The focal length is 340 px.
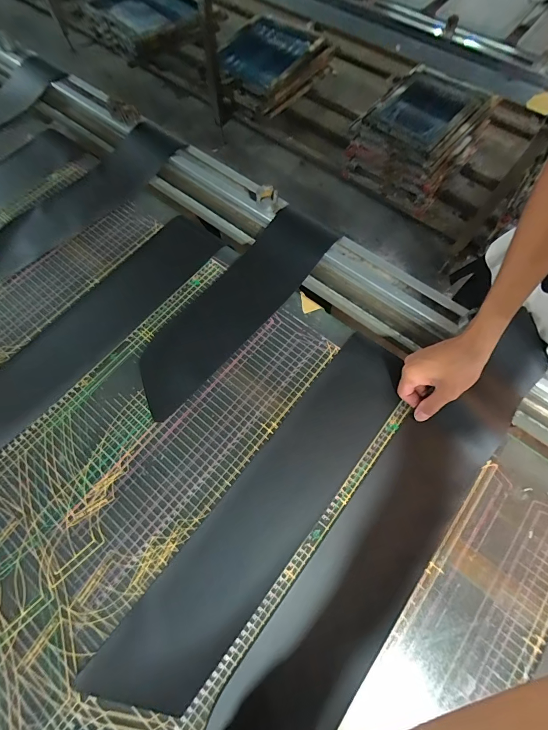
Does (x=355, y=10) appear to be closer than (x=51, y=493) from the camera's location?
No

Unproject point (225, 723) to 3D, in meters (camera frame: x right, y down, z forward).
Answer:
(-0.052, 0.383, 0.364)

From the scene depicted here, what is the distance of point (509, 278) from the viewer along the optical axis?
38.8cm

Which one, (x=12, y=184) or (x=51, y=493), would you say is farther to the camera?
(x=12, y=184)

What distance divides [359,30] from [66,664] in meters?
1.608

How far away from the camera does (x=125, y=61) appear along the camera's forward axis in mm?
1827

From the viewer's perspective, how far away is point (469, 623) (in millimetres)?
393

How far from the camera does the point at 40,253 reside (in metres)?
0.591

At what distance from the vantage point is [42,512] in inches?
17.58

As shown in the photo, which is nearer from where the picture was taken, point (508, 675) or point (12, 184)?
point (508, 675)

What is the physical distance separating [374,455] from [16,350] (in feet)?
1.855

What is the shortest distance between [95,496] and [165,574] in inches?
5.42

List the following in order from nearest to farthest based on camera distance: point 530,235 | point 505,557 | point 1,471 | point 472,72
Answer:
1. point 530,235
2. point 505,557
3. point 1,471
4. point 472,72

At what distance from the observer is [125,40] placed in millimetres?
1816

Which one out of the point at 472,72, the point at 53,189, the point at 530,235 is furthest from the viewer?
the point at 472,72

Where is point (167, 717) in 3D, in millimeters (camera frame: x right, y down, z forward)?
(-115, 382, 368)

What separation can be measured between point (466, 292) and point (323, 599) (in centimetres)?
61.7

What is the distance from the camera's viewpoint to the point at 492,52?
0.867 metres

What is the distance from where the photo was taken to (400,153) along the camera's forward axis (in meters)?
1.390

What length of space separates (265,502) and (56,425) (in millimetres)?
317

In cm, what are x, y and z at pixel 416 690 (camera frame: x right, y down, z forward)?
(15.6, 35.6, 37.2)

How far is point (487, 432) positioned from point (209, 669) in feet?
1.463

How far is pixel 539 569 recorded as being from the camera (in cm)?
41.4
